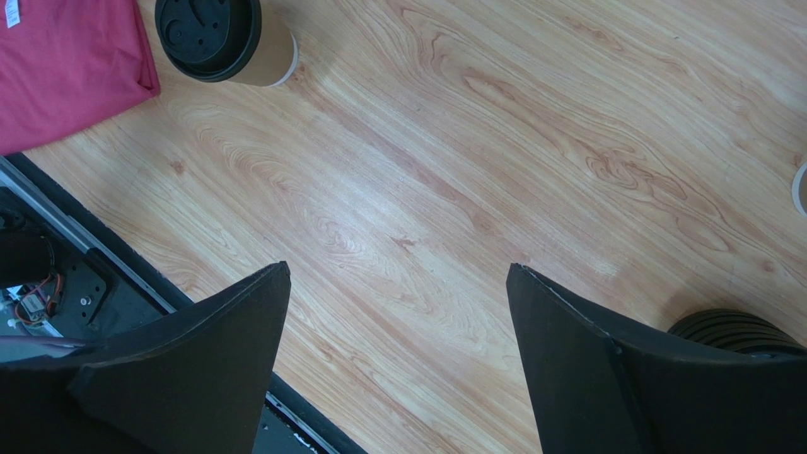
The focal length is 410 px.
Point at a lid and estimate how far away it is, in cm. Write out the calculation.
Pixel: (209, 29)
Edge pixels: (161, 40), (257, 40)
Size in the image = 257 - 161 = 96 px
True size: about 7.7 cm
Depth = focal length * true size / size in the image = 410 * 7.7 / 96 = 32.9 cm
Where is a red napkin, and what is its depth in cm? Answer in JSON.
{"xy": [77, 62], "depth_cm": 43.2}
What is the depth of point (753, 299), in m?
0.322
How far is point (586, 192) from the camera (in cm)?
34.4
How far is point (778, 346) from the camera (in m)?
0.259
